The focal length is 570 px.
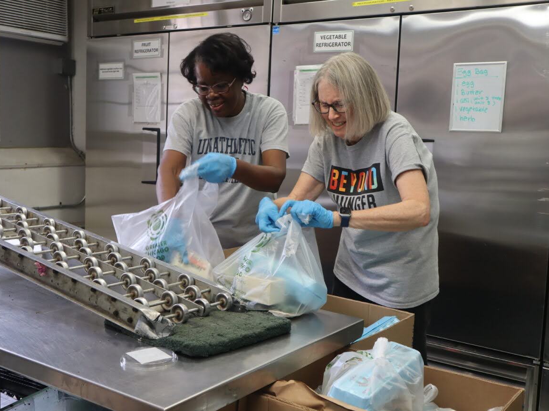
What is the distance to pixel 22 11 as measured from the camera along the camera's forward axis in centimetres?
357

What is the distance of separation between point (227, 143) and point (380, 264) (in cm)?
68

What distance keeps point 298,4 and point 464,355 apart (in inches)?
72.9

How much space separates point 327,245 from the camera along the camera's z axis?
2843 mm

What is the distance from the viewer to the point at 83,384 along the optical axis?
87cm

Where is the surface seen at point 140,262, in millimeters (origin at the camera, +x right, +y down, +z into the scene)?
(-311, 133, 1313)

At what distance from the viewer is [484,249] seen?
2.46 m

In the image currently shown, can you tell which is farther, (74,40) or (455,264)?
(74,40)

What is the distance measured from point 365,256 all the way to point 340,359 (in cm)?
56

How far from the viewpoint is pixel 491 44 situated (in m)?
2.38

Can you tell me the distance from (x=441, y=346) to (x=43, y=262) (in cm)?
195

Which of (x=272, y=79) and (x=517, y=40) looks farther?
(x=272, y=79)

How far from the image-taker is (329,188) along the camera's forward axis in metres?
1.74

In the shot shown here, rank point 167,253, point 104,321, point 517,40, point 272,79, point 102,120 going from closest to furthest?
1. point 104,321
2. point 167,253
3. point 517,40
4. point 272,79
5. point 102,120

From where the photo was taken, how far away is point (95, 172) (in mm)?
3674

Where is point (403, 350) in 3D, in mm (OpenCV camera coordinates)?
(254, 286, 1114)

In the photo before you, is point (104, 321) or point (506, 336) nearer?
point (104, 321)

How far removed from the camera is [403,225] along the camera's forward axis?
4.78ft

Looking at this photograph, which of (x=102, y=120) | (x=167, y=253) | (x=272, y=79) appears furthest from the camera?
(x=102, y=120)

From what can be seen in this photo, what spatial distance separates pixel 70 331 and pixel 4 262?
309 mm

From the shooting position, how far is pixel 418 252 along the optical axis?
63.7 inches

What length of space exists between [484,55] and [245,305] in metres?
1.75

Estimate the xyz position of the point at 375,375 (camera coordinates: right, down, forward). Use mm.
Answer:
(184, 311, 1032)
